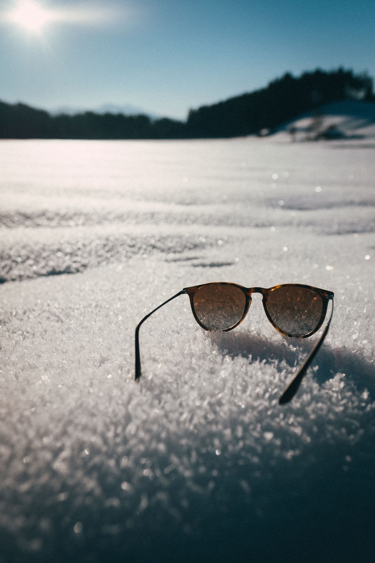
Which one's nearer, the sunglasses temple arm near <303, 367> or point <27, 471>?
point <27, 471>

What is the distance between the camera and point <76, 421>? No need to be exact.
about 26 centimetres

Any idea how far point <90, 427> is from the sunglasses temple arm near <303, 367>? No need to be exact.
about 17 centimetres

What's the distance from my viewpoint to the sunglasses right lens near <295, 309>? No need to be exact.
about 37 centimetres

